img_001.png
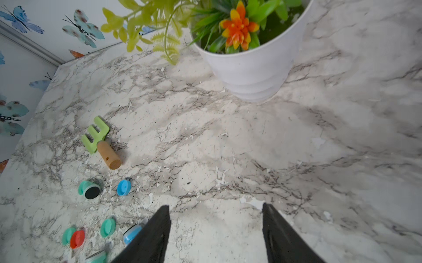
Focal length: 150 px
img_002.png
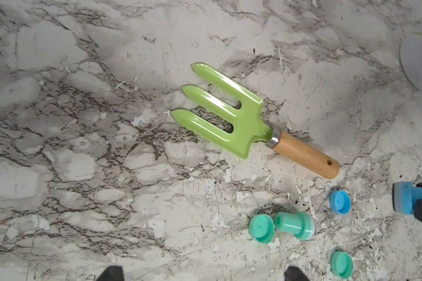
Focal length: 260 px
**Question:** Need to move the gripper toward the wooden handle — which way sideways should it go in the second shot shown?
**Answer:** right

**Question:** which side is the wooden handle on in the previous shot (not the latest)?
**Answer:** left

